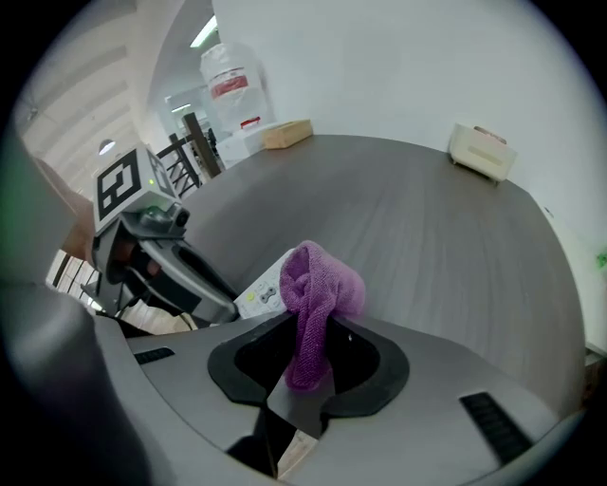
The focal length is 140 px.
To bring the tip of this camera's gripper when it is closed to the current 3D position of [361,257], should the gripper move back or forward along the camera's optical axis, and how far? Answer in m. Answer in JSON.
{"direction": "forward", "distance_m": 0.056}

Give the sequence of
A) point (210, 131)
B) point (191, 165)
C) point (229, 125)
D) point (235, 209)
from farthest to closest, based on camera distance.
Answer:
point (210, 131) → point (191, 165) → point (229, 125) → point (235, 209)

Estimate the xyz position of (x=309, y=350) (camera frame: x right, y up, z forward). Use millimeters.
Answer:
(1, -73, 82)

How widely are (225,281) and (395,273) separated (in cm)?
19.9

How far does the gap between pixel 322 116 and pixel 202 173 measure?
2559 mm

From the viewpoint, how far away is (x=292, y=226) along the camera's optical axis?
218mm

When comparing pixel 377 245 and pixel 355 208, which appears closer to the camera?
pixel 377 245

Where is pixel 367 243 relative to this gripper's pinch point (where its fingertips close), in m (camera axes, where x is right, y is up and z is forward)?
(0.083, 0.051, 0.068)

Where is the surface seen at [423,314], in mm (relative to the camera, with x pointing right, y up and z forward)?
(113, -72, 108)

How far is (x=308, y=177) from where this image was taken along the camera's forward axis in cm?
32.1

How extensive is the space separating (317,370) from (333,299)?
53 millimetres

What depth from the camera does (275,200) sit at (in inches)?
10.84

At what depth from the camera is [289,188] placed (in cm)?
29.9

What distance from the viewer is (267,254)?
0.622 feet

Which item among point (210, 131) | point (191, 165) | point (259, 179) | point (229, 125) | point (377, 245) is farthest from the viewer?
point (210, 131)

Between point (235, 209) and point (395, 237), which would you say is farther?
point (235, 209)

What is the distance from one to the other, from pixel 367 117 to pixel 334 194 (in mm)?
511

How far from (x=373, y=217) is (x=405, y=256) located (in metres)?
0.076

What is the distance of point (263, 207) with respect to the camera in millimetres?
268

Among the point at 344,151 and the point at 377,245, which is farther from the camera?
the point at 344,151

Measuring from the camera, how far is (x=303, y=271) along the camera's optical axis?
0.388ft

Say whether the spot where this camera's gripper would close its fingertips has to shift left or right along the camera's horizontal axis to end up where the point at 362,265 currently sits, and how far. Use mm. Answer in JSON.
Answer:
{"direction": "right", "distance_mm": 70}

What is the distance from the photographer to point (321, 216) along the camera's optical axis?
221 mm

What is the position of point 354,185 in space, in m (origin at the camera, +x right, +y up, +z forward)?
(0.093, 0.112, 0.267)

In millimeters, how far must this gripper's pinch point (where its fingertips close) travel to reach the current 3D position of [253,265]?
102

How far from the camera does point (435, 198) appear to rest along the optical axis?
0.210 m

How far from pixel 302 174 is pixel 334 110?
471 millimetres
